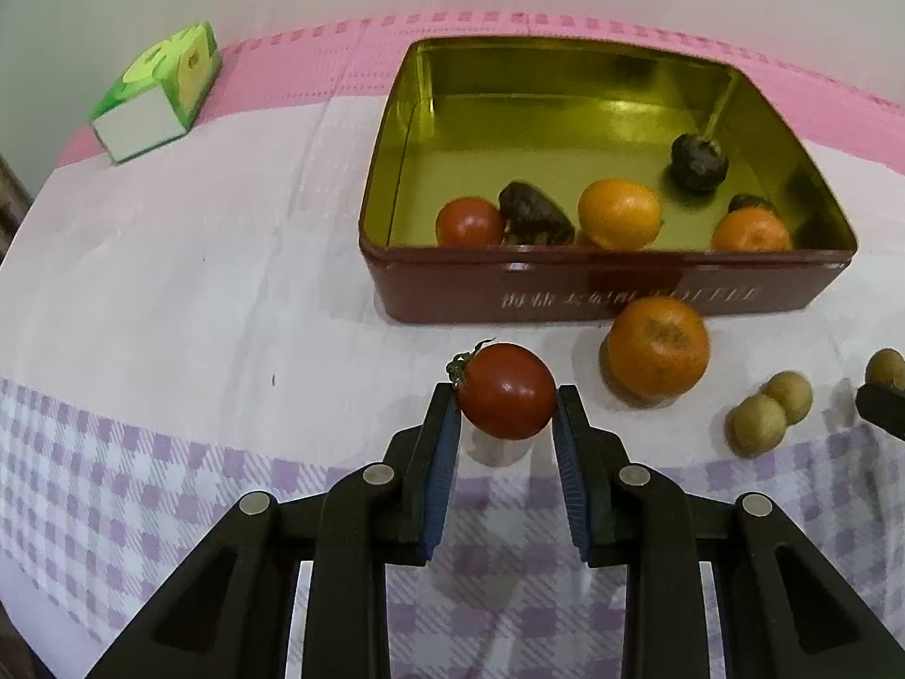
how wide would u say the small red stemmed tomato located at 507,389 is
(Unit: inches) Tell me briefly.
That'd be about 1 inch.
How far from the camera would you say the small red stemmed tomato located at 507,389 is? (Unit: inches) Tell me briefly.
4 inches or so.
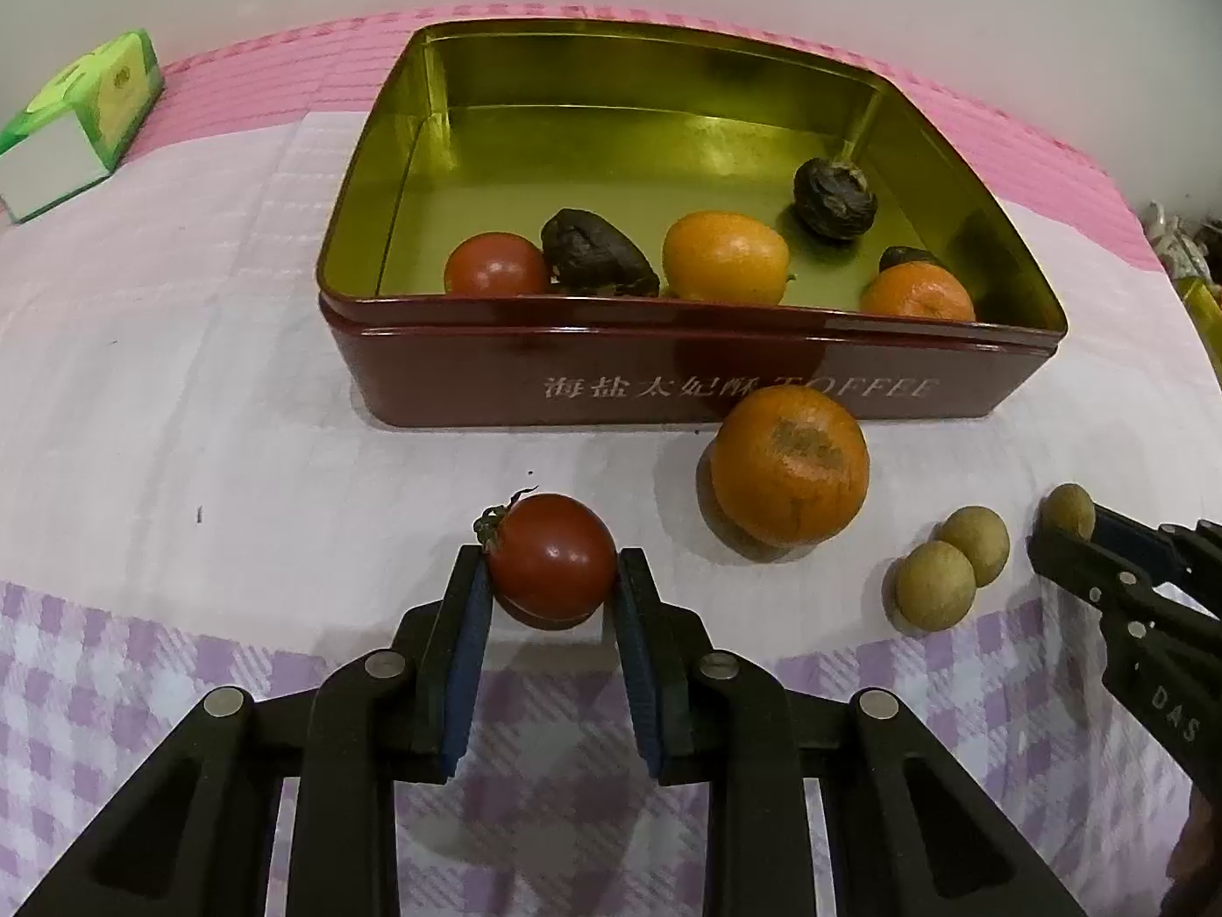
how wide would u say the red tomato located at 553,558 is
(Unit: inches) Tell me briefly.
That'd be about 1 inch.
How far from the camera would you say the red tomato located at 553,558 is? (Unit: inches) Tell me briefly.
4 inches or so.
